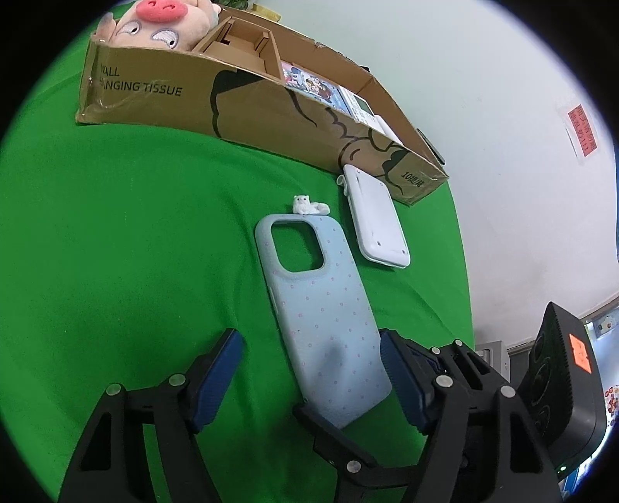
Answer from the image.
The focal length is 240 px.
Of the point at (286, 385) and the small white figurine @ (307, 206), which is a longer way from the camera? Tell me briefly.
I think the small white figurine @ (307, 206).
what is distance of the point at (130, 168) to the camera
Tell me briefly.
11.9 centimetres, roughly.
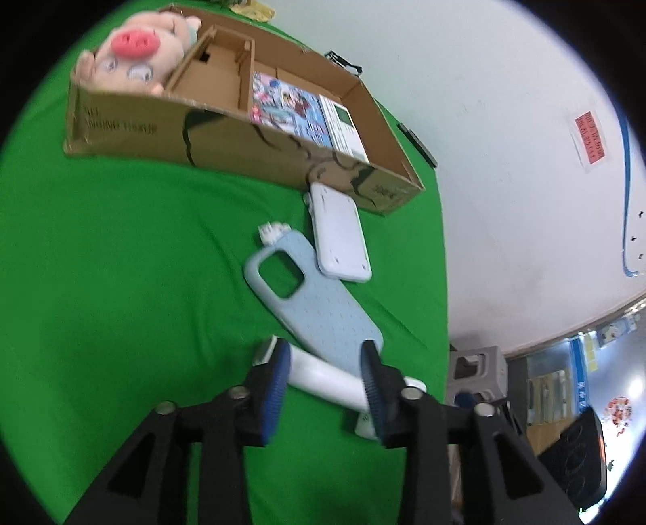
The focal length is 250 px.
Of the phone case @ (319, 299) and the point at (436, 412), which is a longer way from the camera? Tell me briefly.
I think the phone case @ (319, 299).
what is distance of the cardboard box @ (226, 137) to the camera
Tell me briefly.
17.3 centimetres, roughly.
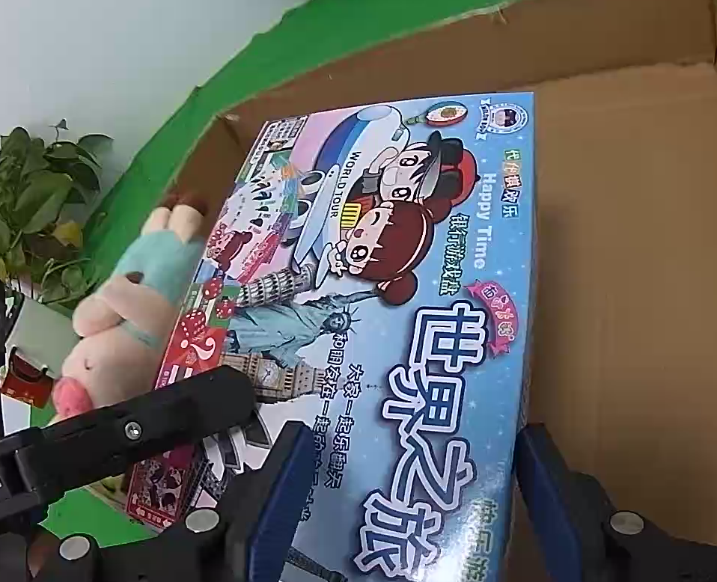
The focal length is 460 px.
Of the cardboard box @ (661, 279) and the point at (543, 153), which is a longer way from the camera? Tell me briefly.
I think the point at (543, 153).
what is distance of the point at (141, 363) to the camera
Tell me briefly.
27.0 centimetres, roughly.
